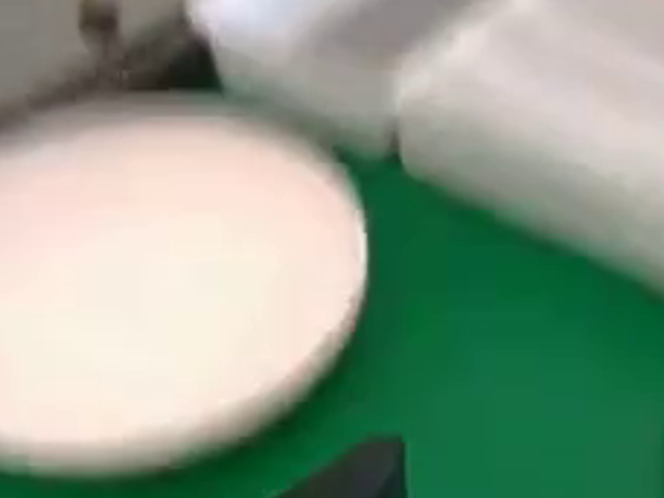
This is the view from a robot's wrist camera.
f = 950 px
Distance to pixel (190, 85) exceeds distance to pixel (566, 275) by how much in mm? A rough figure will do. 111 mm
Distance to pixel (1, 71) exceeds distance to pixel (80, 362) by how much in mm? A rough figure will do. 1726 mm
Distance to pixel (214, 97) exceeds distance to pixel (187, 441) by how much in mm? A rough figure will do. 183 mm
